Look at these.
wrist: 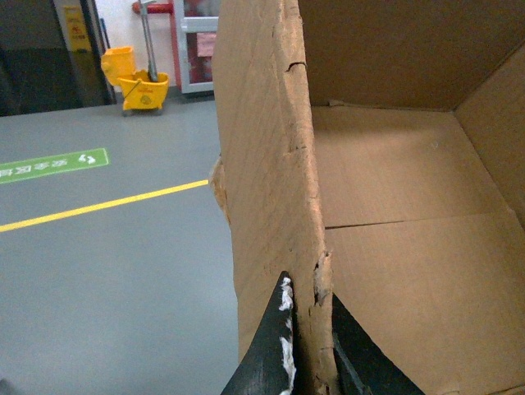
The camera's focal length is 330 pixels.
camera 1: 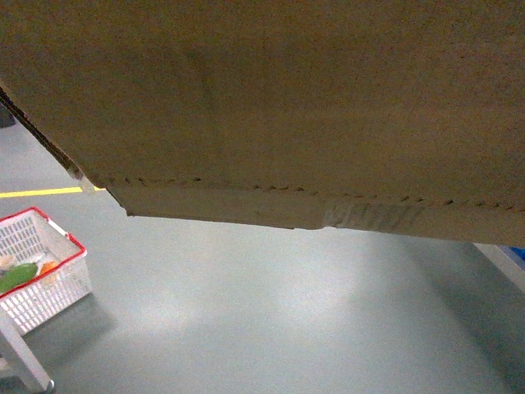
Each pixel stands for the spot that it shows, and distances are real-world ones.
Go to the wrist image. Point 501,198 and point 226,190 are 0.31 m apart.
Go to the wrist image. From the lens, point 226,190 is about 0.23 m away.
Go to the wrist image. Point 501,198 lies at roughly 0.36 m from the camera.
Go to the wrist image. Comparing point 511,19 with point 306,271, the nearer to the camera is point 306,271.
